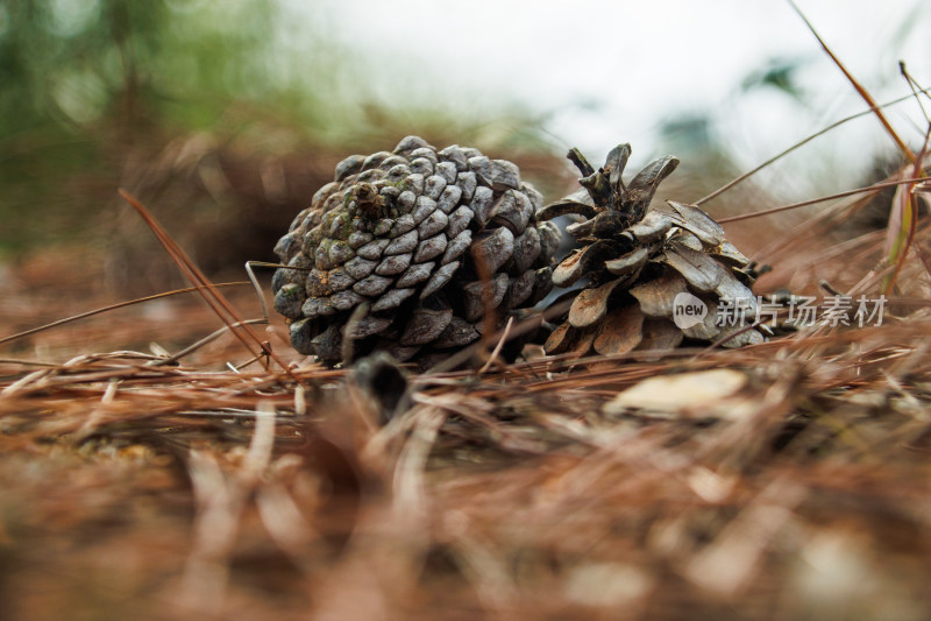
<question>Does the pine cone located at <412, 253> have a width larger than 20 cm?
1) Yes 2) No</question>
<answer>2</answer>
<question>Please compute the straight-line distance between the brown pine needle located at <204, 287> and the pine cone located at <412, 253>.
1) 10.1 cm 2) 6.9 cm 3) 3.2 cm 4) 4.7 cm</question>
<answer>4</answer>
